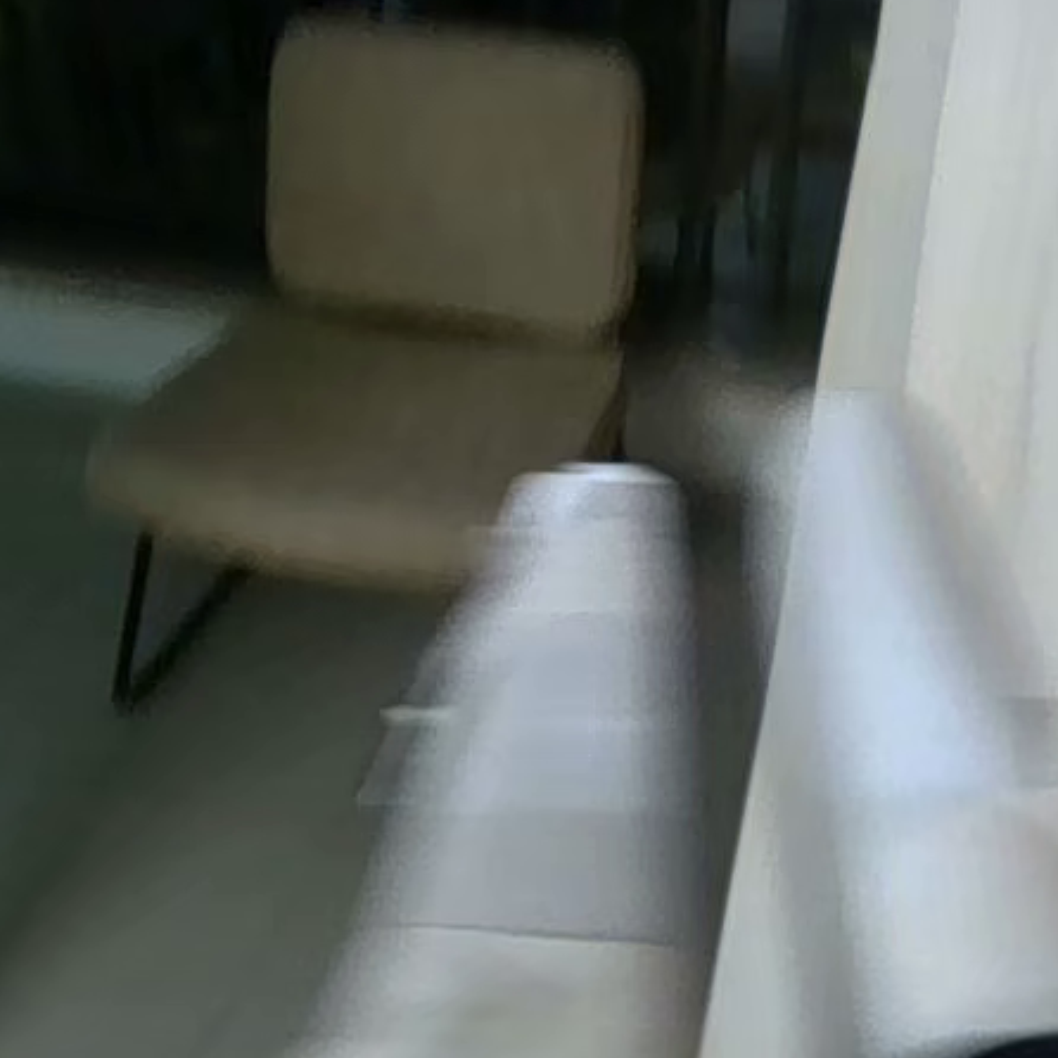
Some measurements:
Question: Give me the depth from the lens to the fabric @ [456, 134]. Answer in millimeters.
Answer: Approximately 2054 millimeters.

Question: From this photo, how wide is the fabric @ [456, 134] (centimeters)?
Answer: Approximately 52.1 centimeters.

